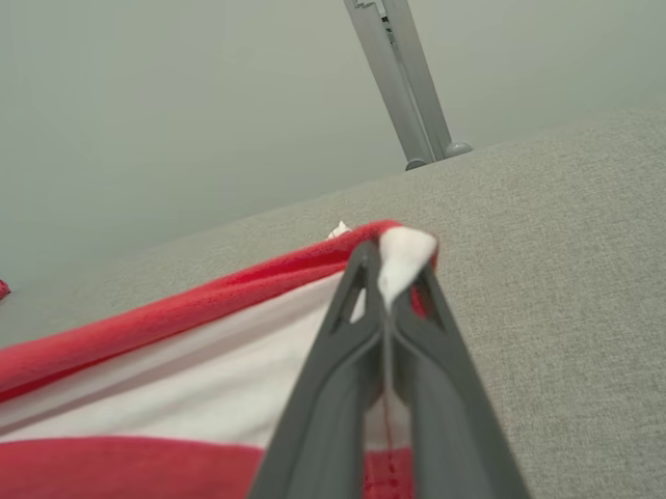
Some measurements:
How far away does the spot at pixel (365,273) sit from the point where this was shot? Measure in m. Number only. 0.099
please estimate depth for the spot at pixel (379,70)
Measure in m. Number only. 0.695
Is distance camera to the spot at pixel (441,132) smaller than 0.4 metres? No
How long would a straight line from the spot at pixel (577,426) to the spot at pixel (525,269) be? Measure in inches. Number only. 4.0
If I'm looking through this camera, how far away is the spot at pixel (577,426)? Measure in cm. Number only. 21.0
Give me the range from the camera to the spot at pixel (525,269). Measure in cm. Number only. 28.8
